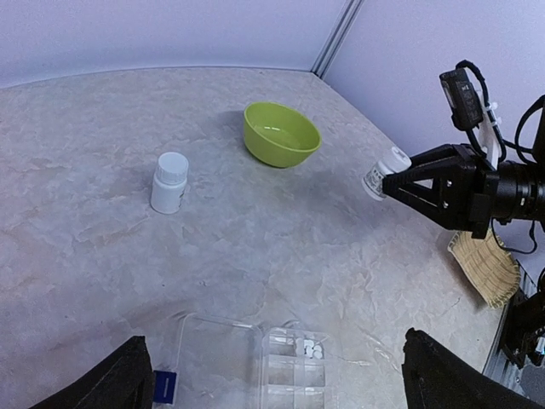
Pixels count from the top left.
**What is the forward (approach-axis) distance from the jaw tips to the small white bottle at (381, 173)?
A. 0.570 m B. 0.333 m C. 0.194 m D. 0.976 m**
C

**On which side, left or right, of the fingers is the small white bottle at (381, 173)?
A. right B. left**
A

